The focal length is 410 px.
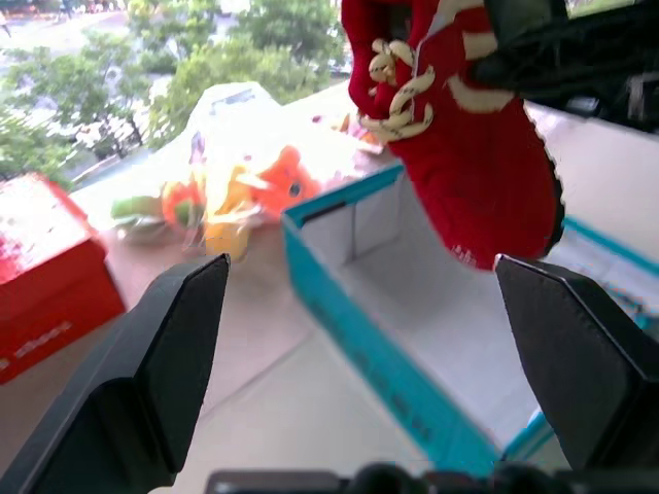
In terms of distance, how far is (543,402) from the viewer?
0.082 metres

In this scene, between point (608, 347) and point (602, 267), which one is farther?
point (602, 267)

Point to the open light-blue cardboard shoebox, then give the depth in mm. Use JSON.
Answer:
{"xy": [340, 341], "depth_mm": 318}

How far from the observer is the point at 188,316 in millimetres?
75

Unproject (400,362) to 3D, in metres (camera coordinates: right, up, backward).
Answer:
(0.042, -0.069, -0.244)

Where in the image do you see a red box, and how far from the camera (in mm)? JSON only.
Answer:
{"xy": [41, 279], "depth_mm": 291}

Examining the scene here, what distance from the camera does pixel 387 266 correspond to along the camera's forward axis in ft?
1.256

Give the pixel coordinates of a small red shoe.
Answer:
(469,175)

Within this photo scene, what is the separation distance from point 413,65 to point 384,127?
0.099ft

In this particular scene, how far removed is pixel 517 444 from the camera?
0.199m

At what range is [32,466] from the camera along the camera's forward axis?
5.1 centimetres

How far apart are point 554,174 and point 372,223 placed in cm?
18.7

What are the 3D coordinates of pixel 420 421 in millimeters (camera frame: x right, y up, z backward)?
(56, -107, -250)

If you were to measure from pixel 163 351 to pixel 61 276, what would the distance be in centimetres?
29.3

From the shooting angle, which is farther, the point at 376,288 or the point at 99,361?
the point at 376,288

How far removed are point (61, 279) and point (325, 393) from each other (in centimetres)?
21.5

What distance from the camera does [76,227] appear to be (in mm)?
304

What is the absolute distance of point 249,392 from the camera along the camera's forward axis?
0.303 m

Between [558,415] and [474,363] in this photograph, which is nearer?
[558,415]

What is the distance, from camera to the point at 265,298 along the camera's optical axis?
0.352 meters
